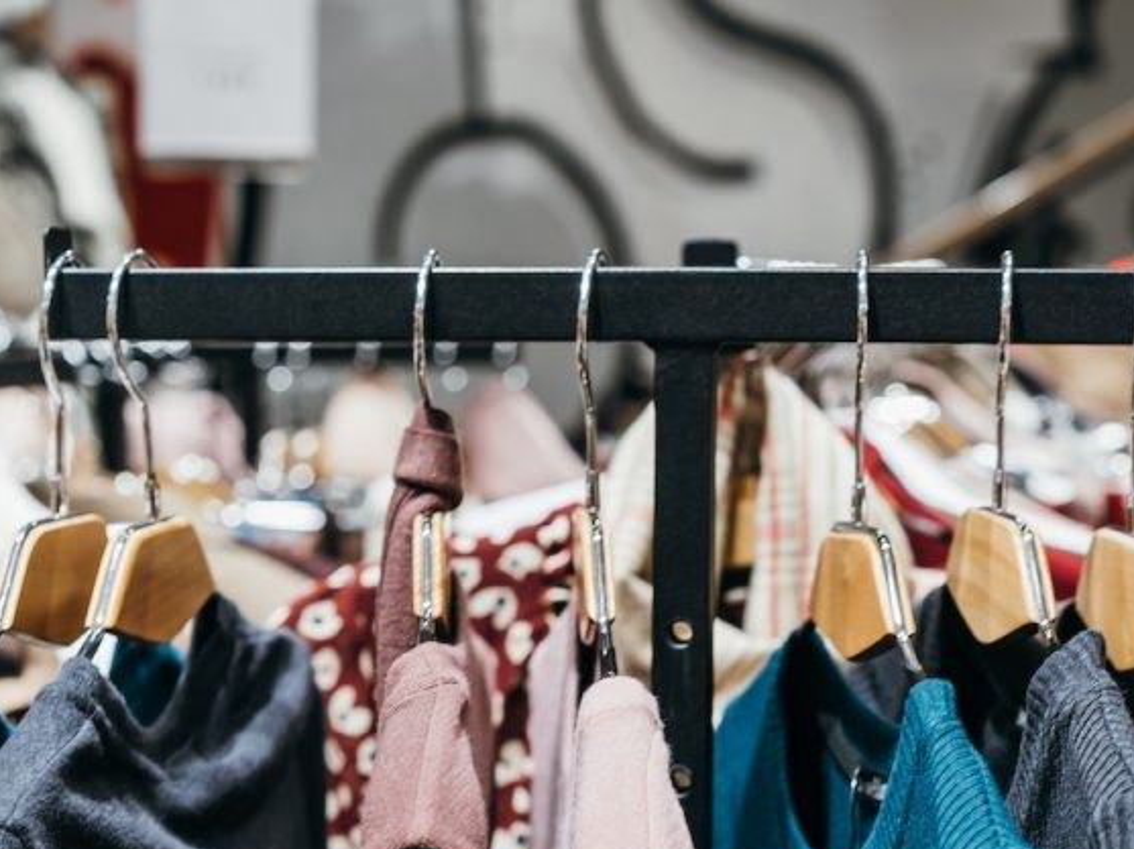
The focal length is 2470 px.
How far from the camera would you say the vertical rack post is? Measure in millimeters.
Roughly 1018 millimeters from the viewpoint.
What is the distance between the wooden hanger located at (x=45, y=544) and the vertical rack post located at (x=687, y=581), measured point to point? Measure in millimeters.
Straight line: 259 millimeters.
